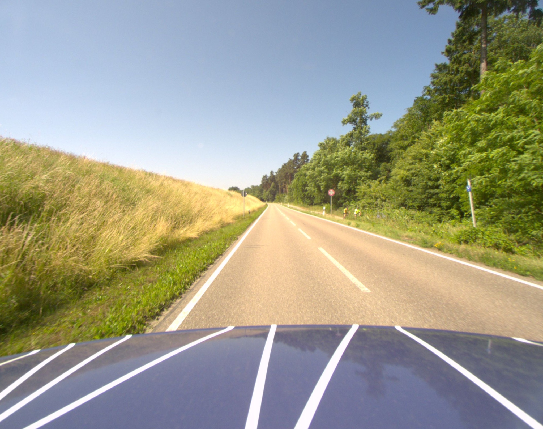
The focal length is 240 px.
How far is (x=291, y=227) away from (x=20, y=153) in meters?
12.8

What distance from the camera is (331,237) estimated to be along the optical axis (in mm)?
10872

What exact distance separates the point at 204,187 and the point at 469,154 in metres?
27.5

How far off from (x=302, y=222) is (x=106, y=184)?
42.3 ft

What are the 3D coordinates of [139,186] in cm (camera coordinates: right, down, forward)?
(-741, -157, 1360)

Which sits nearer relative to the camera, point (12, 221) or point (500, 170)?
point (12, 221)

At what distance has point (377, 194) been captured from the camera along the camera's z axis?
29941mm

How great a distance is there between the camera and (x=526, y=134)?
798cm

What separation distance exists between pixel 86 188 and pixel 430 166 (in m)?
25.3

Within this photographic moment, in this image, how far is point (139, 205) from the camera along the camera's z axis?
36.8 ft

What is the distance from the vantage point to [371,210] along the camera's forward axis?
2947 centimetres

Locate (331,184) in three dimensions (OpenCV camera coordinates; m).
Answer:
(10.01, -4.99, 39.98)

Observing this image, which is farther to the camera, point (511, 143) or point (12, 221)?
point (511, 143)

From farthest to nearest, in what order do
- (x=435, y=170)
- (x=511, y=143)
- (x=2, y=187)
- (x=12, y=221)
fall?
(x=435, y=170) → (x=511, y=143) → (x=2, y=187) → (x=12, y=221)

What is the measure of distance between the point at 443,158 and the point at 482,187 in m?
14.2

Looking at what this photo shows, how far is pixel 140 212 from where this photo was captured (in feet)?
33.5

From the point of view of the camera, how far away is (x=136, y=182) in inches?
551

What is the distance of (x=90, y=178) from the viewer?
988cm

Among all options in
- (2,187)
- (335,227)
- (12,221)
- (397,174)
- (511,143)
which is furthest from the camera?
(397,174)

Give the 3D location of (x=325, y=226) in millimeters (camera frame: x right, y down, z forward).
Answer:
(3453, 749, 15360)

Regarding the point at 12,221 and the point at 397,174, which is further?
the point at 397,174

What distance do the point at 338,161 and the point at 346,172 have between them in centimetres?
379

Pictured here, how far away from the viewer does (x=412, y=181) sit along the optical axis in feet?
81.7
